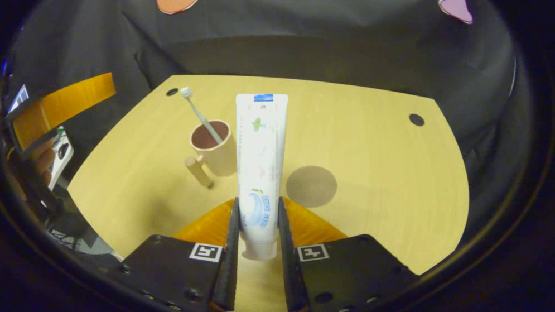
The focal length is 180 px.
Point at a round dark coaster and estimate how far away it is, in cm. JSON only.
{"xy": [312, 186], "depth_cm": 32.3}
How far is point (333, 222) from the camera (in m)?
0.260
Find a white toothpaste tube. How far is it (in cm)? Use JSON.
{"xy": [261, 150], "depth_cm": 11.3}
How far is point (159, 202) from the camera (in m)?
0.317
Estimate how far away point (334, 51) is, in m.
0.479
